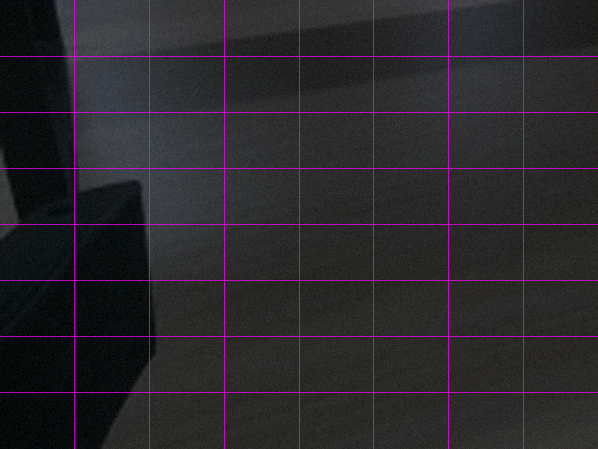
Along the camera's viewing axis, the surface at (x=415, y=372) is 161 millimetres out.
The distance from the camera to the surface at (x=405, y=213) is 213 millimetres.
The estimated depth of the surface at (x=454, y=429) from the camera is 149 millimetres.
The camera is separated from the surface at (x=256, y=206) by 222 millimetres.
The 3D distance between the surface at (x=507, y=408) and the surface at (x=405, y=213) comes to 74 millimetres.
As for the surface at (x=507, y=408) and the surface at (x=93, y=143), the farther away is the surface at (x=93, y=143).
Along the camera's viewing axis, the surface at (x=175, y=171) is 243 millimetres out.
